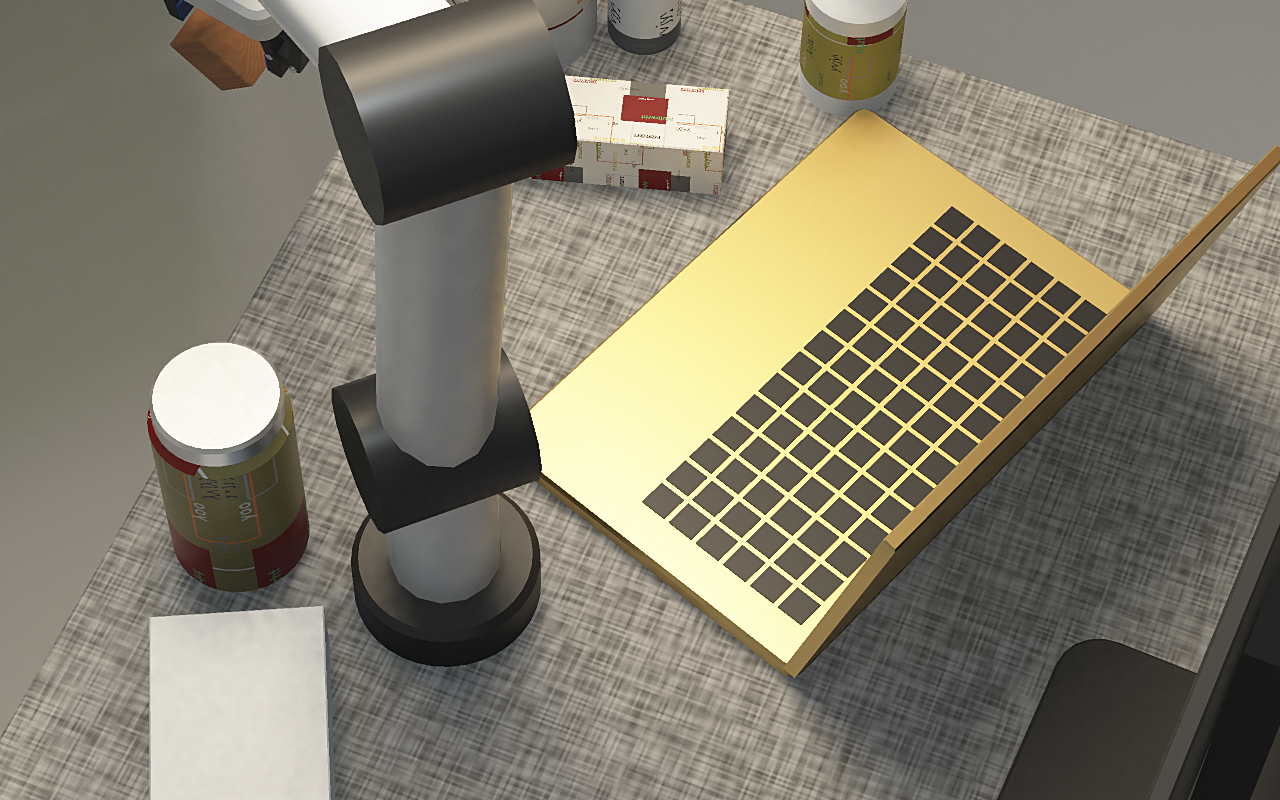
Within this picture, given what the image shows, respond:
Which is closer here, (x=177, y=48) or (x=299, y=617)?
(x=299, y=617)

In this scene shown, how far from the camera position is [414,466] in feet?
4.943

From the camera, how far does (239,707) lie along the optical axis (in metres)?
1.584

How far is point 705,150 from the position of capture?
5.840 feet

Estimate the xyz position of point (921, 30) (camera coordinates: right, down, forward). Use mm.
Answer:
(255, -335, 2883)

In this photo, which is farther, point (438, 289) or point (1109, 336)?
point (1109, 336)

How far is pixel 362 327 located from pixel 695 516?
22.4 centimetres

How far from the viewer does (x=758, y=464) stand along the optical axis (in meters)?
1.702

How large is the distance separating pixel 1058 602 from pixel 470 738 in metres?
0.318

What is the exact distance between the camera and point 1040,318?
1.755 m

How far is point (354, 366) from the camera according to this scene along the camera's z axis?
1748 millimetres

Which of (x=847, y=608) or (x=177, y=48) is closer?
(x=847, y=608)

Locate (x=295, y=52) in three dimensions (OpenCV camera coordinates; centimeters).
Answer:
(-18.5, -18.6, 170.2)

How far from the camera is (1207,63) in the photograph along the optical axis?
2866 millimetres

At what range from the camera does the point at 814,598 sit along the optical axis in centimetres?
165.9

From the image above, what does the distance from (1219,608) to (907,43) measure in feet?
4.195

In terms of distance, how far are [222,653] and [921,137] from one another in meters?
0.524

